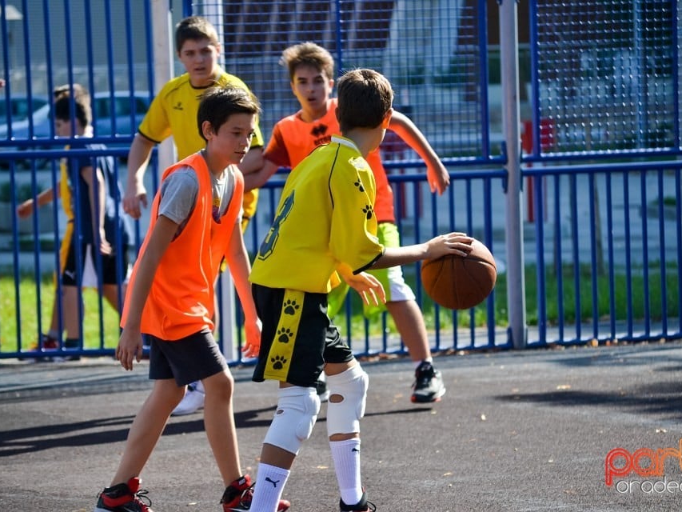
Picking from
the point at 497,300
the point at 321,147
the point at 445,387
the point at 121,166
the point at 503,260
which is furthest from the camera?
the point at 121,166

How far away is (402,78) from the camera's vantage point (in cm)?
1501

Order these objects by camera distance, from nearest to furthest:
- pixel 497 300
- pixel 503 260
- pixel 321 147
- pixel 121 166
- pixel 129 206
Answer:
pixel 321 147
pixel 129 206
pixel 497 300
pixel 503 260
pixel 121 166

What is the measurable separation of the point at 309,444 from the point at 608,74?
5.38 meters

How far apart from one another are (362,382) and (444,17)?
720 centimetres

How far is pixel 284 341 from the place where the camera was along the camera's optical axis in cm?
778

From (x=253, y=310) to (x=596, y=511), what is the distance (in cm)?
159

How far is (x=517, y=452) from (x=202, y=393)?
265 centimetres

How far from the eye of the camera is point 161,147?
48.3 feet

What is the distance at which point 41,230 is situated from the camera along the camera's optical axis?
1334 inches

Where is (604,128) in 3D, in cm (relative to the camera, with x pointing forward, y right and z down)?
(1552, 186, -90)

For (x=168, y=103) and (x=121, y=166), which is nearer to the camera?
(x=168, y=103)

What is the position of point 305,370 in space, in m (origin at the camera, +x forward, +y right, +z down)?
(7.80, -0.13, 0.40)

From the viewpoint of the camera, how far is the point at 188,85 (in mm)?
12052

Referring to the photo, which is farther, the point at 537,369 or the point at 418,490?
the point at 537,369

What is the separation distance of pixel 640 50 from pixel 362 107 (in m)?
7.75

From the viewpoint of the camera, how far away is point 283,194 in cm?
803

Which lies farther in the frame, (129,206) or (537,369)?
(537,369)

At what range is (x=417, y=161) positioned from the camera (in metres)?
15.0

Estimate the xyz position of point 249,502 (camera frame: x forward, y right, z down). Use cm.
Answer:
(835, -35, 93)

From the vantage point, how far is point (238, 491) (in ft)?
27.2

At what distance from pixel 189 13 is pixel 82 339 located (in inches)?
94.3

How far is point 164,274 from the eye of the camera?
8.25 meters
